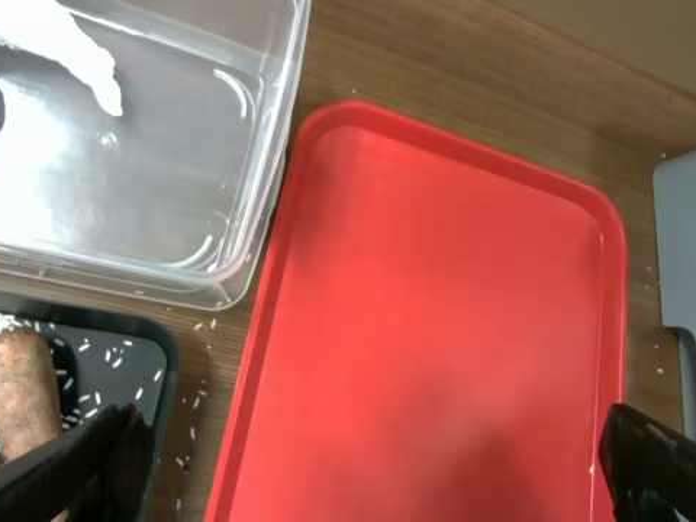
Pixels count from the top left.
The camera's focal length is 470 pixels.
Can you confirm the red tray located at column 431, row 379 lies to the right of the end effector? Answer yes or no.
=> yes
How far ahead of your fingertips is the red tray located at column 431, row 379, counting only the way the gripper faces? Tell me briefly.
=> About 19.8 centimetres.
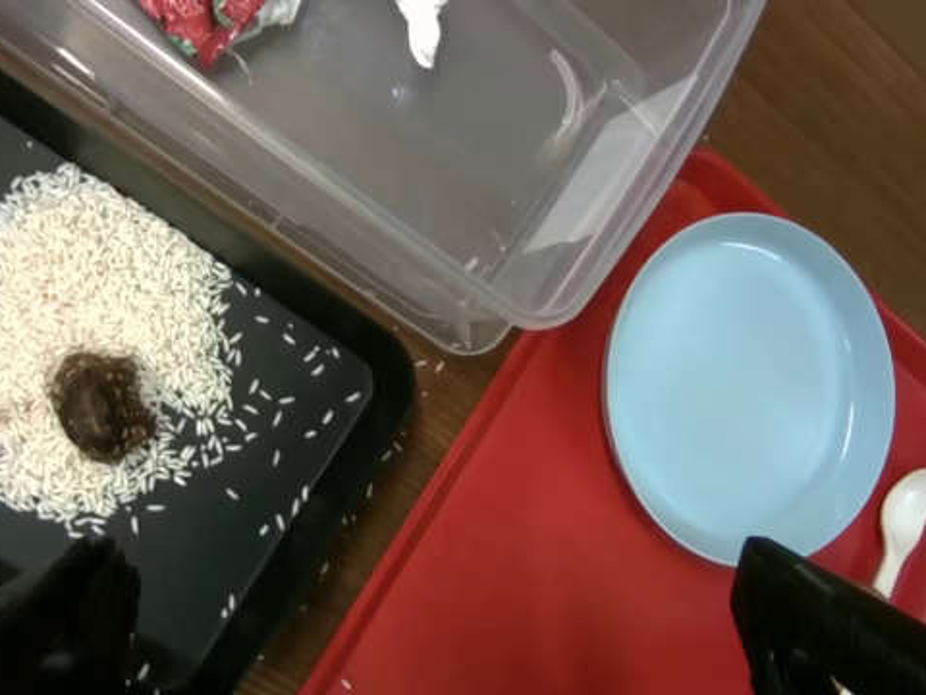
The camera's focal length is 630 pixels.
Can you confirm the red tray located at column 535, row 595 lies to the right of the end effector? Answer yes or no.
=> yes
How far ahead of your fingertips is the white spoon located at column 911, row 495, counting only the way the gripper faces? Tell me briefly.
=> About 22.0 centimetres.
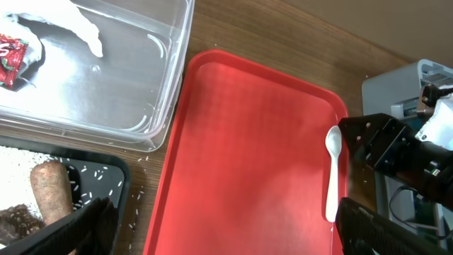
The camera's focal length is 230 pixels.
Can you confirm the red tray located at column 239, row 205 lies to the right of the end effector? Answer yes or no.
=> yes
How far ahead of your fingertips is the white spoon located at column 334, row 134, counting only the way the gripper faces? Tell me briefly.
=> About 28.7 centimetres.
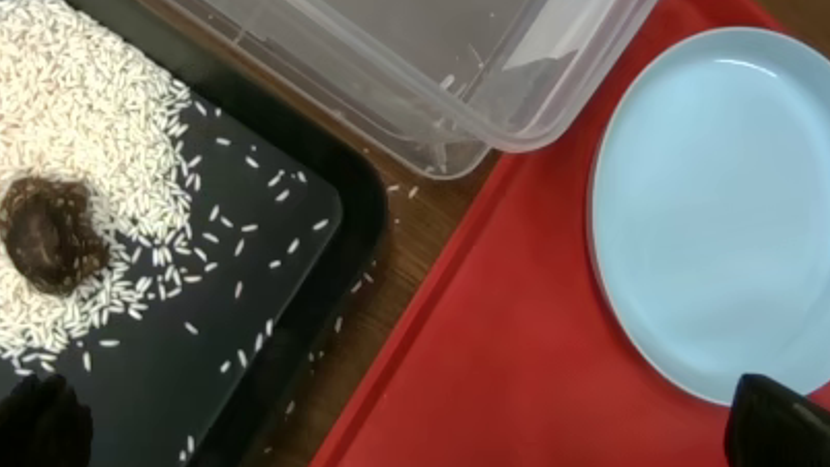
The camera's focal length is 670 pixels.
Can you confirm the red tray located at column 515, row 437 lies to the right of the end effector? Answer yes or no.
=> yes
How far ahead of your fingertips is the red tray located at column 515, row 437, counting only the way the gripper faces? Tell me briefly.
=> About 15.2 centimetres.
